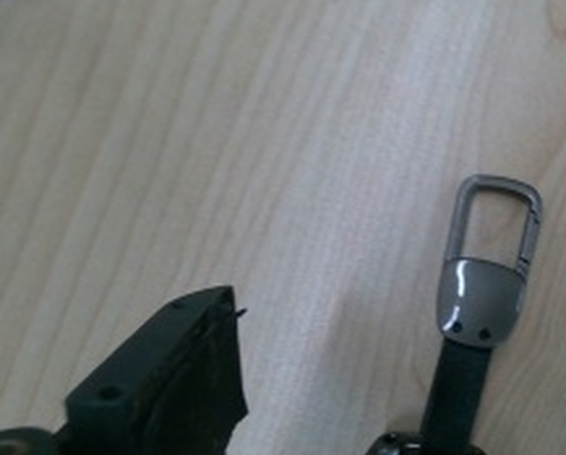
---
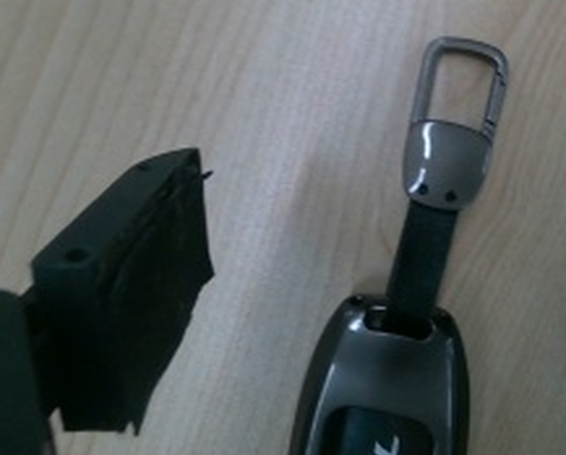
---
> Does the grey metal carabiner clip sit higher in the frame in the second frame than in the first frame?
Yes.
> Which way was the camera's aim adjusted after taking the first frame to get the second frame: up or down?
Down.
